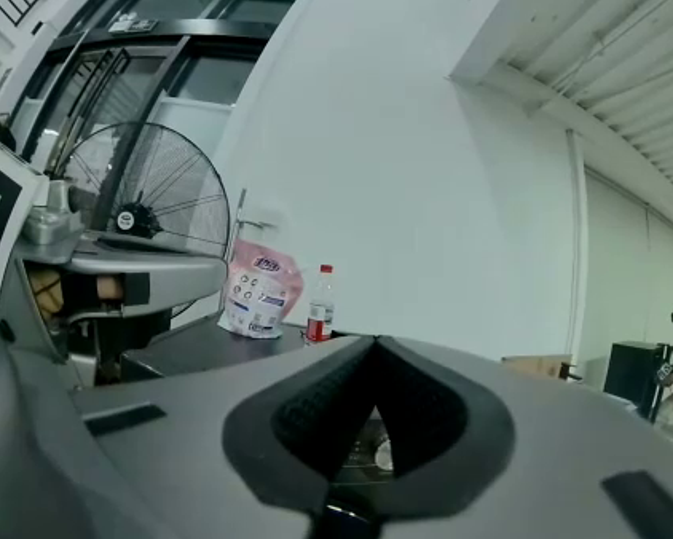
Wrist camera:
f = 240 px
depth from camera for the spot at pixel (445, 308)
(Unit: cm)
Answer: 113.8
depth from camera for the spot at pixel (507, 150)
(Unit: cm)
Answer: 114.4
depth from camera for the spot at pixel (370, 233)
(Unit: cm)
Answer: 111.7
depth from camera for the spot at pixel (319, 102)
(Unit: cm)
Answer: 109.2
depth from camera for the spot at pixel (187, 114)
(Unit: cm)
Answer: 141.3
depth from camera for the spot at pixel (488, 134)
(Unit: cm)
Answer: 113.7
